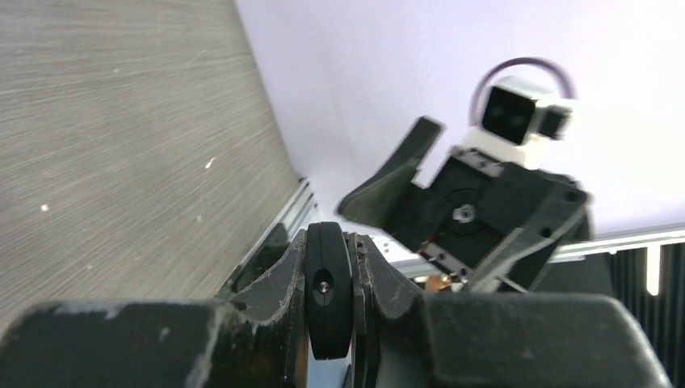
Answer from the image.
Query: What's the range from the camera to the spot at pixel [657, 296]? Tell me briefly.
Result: Maybe 296.0 cm.
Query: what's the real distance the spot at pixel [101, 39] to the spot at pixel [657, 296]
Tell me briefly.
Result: Close to 406.5 cm.
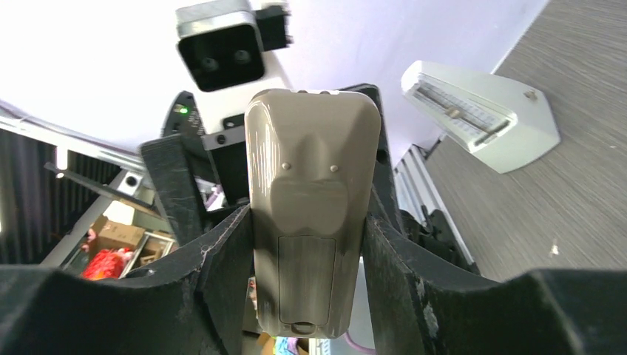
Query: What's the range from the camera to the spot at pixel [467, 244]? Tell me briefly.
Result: Maybe 49.0 cm.
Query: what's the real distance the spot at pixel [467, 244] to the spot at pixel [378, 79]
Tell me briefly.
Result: Close to 35.2 cm.
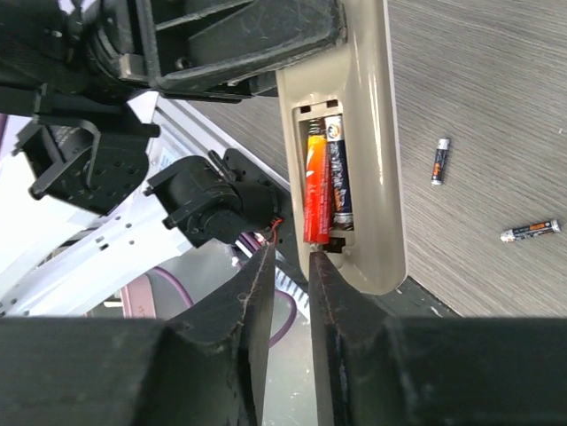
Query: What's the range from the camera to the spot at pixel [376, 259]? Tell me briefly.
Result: Maybe 15.0 cm.
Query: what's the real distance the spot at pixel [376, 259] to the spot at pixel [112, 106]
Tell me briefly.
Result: Close to 21.6 cm.
